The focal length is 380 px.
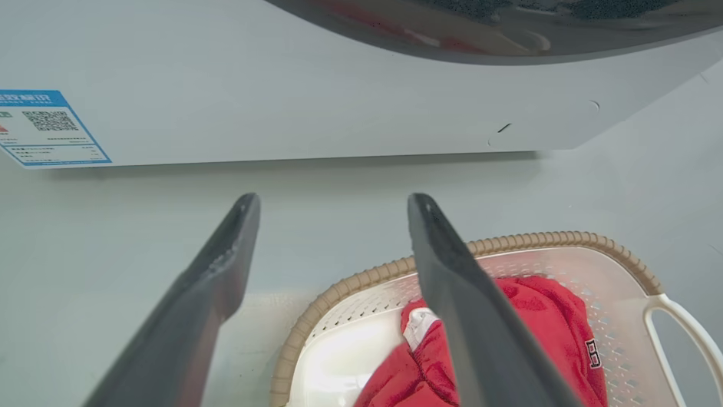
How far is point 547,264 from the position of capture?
1.008ft

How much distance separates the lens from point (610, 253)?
29.2 centimetres

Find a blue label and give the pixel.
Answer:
(24, 127)

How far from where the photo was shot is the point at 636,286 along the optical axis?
28.9 centimetres

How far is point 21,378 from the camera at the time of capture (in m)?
0.26

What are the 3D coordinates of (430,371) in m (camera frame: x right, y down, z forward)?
(0.052, 0.125, 0.287)

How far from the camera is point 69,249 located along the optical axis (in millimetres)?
300

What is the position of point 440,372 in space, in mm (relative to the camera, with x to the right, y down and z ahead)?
(59, 125, 284)

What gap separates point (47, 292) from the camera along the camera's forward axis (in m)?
0.28

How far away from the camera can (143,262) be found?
0.32 metres

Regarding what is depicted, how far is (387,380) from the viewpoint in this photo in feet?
0.97

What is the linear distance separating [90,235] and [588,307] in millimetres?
424

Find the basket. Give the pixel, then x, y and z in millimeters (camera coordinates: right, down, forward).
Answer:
[606, 269], at (187, 51, 299)

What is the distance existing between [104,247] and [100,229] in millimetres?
17

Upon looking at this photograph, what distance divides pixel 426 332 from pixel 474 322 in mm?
238
